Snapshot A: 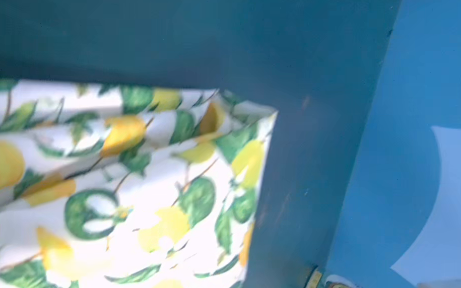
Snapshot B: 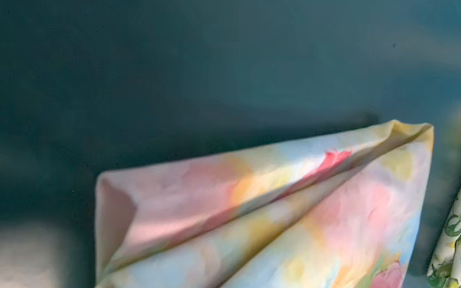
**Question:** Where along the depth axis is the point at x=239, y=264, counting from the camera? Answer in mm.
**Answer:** The distance between the camera and the point at x=239, y=264 comes out to 125 mm.

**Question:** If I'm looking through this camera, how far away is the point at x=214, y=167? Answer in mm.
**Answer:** Seen from the camera, the point at x=214, y=167 lies at a depth of 121 mm.

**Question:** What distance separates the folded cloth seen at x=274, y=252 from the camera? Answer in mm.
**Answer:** From the lens, the folded cloth seen at x=274, y=252 is about 129 mm away.

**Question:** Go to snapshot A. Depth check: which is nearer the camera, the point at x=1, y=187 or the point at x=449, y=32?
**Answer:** The nearer to the camera, of the point at x=1, y=187 and the point at x=449, y=32, is the point at x=1, y=187.

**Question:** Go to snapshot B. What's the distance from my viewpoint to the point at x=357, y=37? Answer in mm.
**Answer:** The z-distance from the camera to the point at x=357, y=37 is 169 mm.

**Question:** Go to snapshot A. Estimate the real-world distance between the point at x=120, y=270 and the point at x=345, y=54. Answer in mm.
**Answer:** As the crow flies, the point at x=120, y=270 to the point at x=345, y=54 is 361 mm.

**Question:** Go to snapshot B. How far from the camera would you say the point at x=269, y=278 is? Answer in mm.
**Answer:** The point at x=269, y=278 is at a depth of 124 mm.

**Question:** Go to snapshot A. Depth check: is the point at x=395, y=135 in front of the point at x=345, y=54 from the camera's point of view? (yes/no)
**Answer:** no

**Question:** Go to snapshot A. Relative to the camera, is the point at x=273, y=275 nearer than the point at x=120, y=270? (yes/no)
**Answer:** no

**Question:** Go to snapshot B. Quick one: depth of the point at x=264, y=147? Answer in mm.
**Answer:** Relative to the camera, the point at x=264, y=147 sits at a depth of 136 mm.

